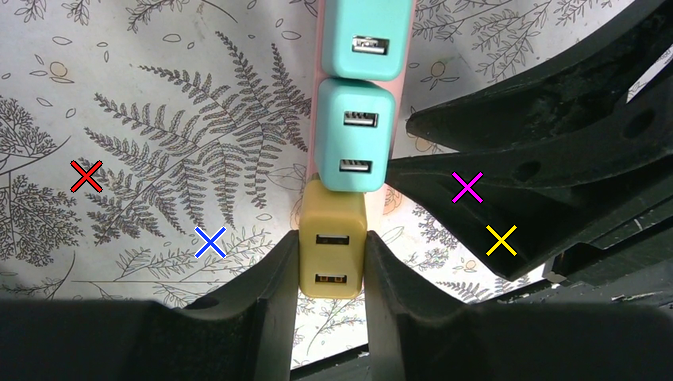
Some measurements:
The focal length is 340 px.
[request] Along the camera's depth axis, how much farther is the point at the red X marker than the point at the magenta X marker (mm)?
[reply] Around 46 mm deeper.
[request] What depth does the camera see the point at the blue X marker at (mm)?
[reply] Somewhere near 215 mm.
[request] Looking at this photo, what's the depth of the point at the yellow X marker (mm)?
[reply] It's roughly 153 mm from the lens.
